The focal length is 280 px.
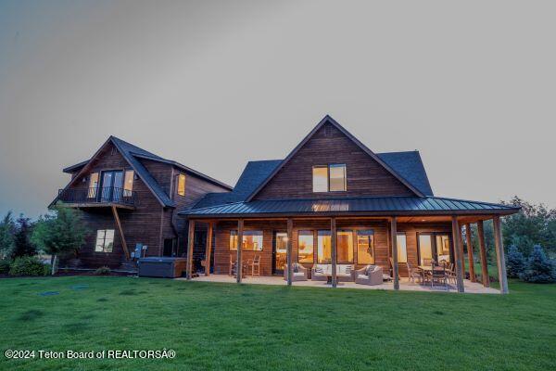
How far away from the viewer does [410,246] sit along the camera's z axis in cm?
1455

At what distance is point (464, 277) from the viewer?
608 inches

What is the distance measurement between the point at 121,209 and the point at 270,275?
10.3 metres

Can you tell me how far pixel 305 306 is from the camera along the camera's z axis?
770cm

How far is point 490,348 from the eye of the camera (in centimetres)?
466

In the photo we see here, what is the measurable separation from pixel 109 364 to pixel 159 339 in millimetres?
1067

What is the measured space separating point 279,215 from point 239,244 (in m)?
2.38

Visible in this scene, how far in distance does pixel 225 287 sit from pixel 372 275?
20.4 feet

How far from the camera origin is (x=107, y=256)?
17188mm

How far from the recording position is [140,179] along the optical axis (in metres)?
17.7

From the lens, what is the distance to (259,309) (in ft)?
24.0

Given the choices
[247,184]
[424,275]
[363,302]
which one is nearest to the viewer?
[363,302]

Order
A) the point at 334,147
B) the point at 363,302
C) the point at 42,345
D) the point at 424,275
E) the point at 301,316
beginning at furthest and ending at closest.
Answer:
the point at 334,147
the point at 424,275
the point at 363,302
the point at 301,316
the point at 42,345

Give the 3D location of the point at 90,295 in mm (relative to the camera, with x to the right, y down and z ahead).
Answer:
(-6268, 3668, 9211)

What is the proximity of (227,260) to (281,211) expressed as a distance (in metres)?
5.72

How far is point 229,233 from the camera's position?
16.1m

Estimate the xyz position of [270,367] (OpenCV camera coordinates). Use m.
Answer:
(-0.11, 2.50, 3.79)

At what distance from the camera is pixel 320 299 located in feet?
28.8

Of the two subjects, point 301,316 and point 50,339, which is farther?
point 301,316

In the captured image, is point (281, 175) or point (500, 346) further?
point (281, 175)

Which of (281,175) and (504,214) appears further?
(281,175)

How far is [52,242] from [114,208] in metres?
3.31

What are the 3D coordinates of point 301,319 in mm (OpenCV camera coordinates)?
(541, 3065, 6312)
